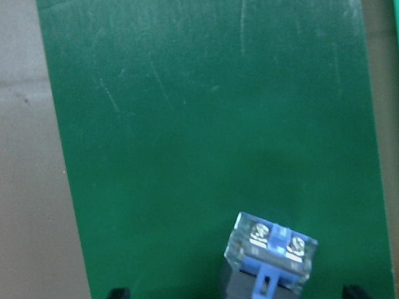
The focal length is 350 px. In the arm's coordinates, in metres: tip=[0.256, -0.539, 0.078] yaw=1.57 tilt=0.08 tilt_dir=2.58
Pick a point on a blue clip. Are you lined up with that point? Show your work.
Blue clip: at (268, 271)
Where the gripper would land: (234, 297)
Error right in the picture ≈ 0.012 m
Error up in the picture ≈ 0.017 m
Picture right, in the arm's axes = (cos(yaw), sin(yaw)) = (cos(1.57), sin(1.57)) = (0.001, 1.000)
Picture up, in the arm's axes = (-sin(yaw), cos(yaw)) = (-1.000, 0.001)
Move = error right × picture right + error up × picture up = 0.012 × (0.001, 1.000) + 0.017 × (-1.000, 0.001) = (-0.017, 0.012) m
New position = tip + move = (0.256, -0.539) + (-0.017, 0.012) = (0.239, -0.527) m
Length of the move = √((-0.017)² + 0.012²) = 0.021 m
Lined up (within 0.02 m)? 0.021 ≥ 0.02, so no
